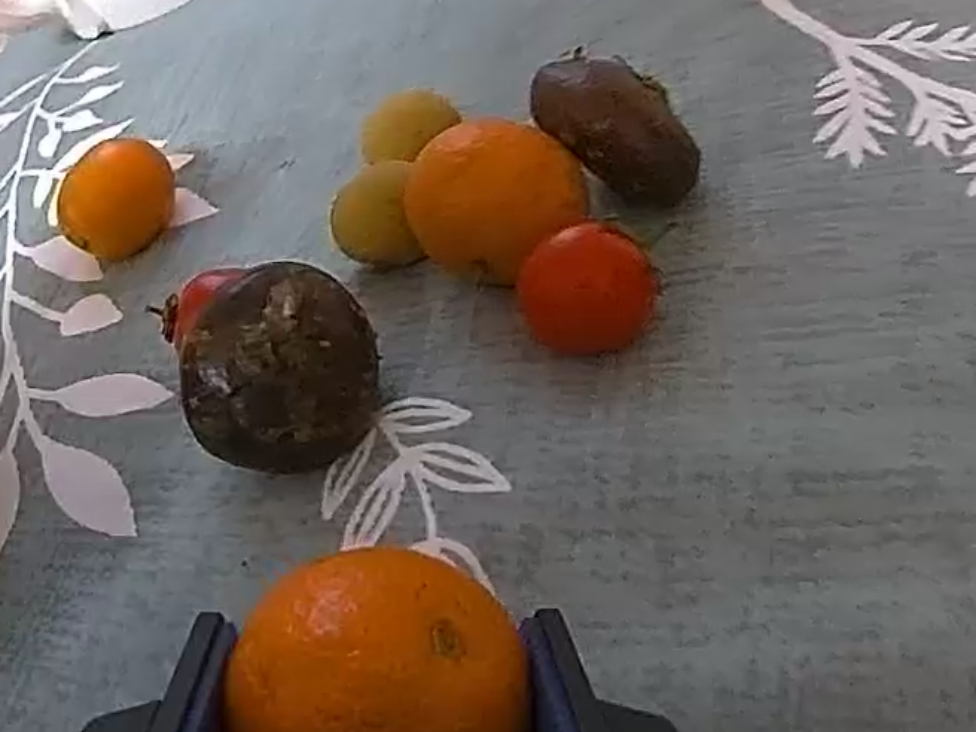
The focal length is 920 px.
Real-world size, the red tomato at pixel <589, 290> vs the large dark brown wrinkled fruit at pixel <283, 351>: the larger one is the large dark brown wrinkled fruit.
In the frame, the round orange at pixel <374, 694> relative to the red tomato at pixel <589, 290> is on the left.
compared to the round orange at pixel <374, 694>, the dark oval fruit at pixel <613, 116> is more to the right in this shot.
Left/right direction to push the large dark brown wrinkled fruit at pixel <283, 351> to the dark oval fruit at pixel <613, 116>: right.
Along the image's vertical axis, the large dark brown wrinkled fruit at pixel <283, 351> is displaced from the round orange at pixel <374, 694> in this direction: up.
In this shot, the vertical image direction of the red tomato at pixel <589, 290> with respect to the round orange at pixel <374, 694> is up.
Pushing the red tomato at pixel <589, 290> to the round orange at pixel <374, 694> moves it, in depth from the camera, closer
